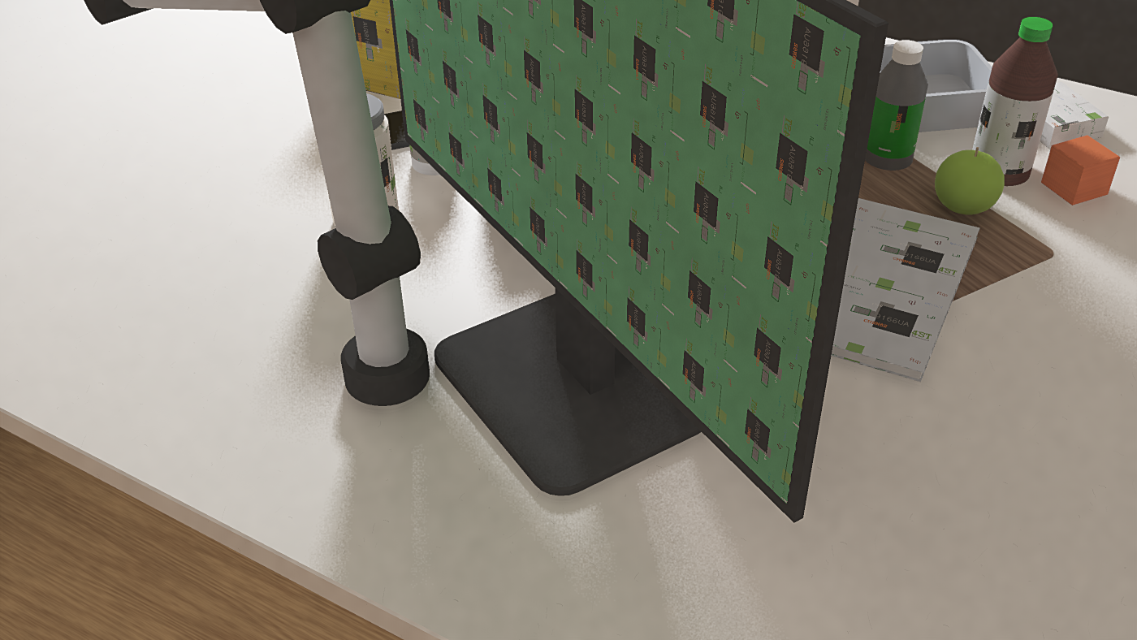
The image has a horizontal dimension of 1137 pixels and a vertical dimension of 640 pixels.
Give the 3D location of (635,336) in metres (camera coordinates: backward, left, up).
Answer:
(-0.902, -0.050, -0.012)

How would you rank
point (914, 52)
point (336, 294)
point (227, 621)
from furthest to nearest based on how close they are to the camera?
point (227, 621), point (914, 52), point (336, 294)

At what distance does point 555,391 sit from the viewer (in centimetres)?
104.0

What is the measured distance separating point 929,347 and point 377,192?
1.664 feet

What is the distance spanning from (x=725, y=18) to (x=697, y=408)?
0.30 meters

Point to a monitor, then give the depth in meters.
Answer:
[650,218], 0.818 meters

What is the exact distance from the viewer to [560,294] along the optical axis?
1.01 m

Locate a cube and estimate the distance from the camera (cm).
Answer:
(1080,170), 123.9 cm

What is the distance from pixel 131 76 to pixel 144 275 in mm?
427

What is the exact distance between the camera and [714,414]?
840 millimetres

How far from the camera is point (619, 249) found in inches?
34.42

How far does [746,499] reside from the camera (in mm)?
957

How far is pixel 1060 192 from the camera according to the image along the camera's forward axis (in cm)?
127.5

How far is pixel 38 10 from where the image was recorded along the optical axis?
5.415 ft

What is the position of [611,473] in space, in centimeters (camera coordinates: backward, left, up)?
(-97.2, -3.4, -12.4)

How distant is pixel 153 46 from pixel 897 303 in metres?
1.01

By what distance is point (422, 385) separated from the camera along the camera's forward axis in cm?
105.0

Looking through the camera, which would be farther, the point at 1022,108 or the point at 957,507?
the point at 1022,108

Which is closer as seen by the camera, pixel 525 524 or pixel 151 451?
pixel 525 524
